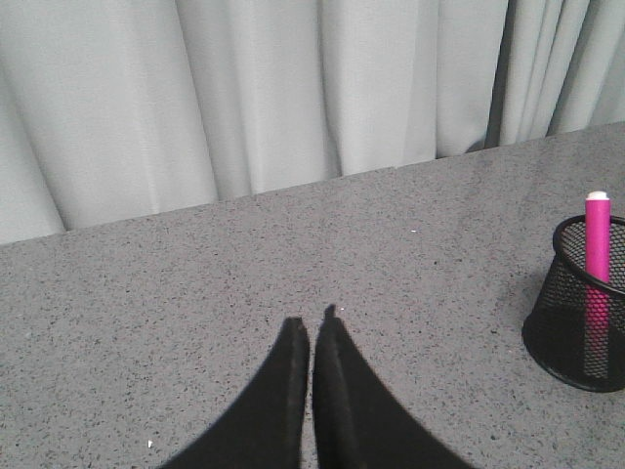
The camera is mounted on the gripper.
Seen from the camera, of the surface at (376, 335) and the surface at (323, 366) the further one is the surface at (376, 335).
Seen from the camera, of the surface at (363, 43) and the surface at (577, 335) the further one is the surface at (363, 43).
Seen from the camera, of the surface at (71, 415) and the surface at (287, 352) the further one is the surface at (71, 415).
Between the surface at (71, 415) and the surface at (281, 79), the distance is 0.34 metres.
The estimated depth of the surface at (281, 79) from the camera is 0.49 metres.
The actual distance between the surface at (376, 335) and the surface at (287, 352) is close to 0.31 metres.
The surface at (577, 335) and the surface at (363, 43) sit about 0.33 metres from each other.
